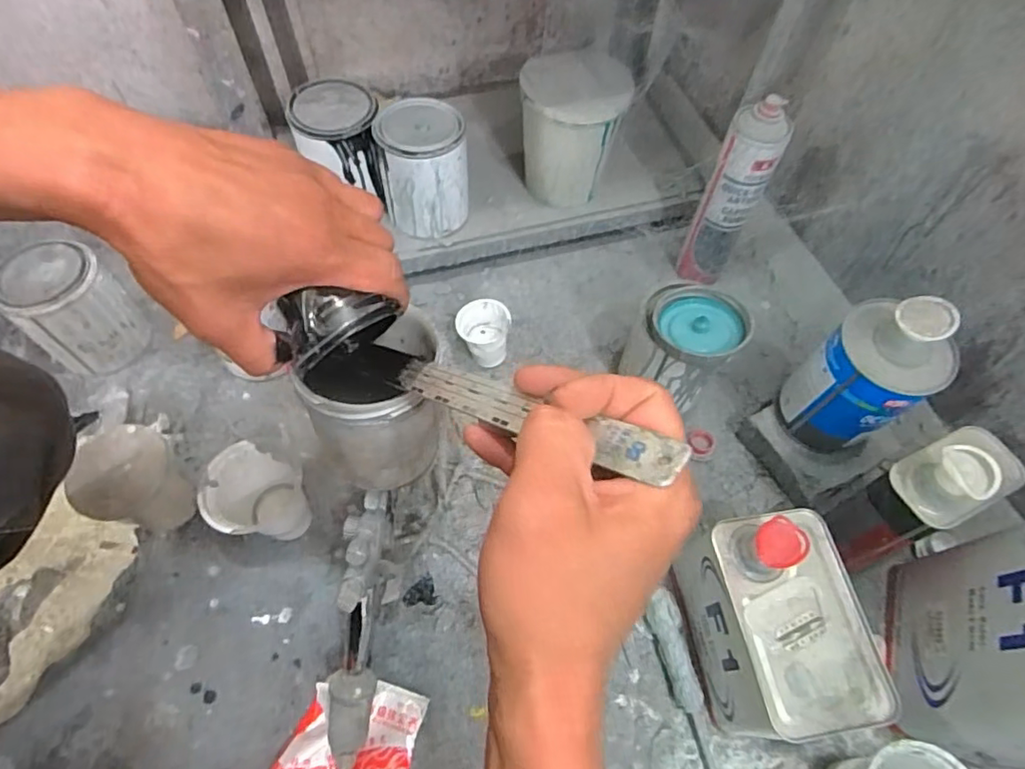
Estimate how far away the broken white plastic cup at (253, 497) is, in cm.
57.8
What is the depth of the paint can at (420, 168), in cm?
71.6
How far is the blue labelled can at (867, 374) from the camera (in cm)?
55.5
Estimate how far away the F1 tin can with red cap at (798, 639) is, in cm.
50.4
